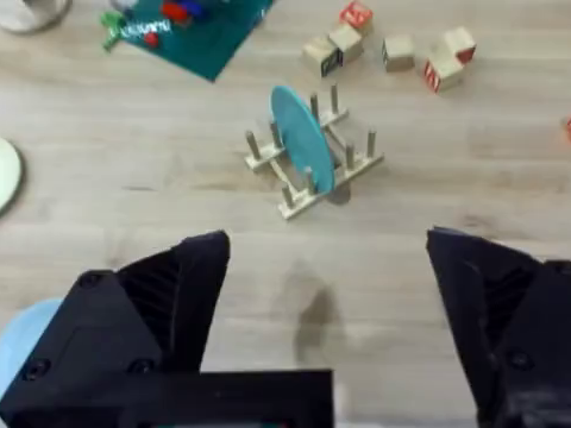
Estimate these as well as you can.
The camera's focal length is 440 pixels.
* **distance from camera to the spot at pixel <67, 94>:** 22in
* **the spot at pixel <82, 250> z-depth:** 19in
* **camera proximity the rack at <347, 175> vs the spot at pixel <111, 44>:** The rack at <347, 175>
* **distance from the spot at pixel <82, 250> to the rack at <347, 175>:** 12in
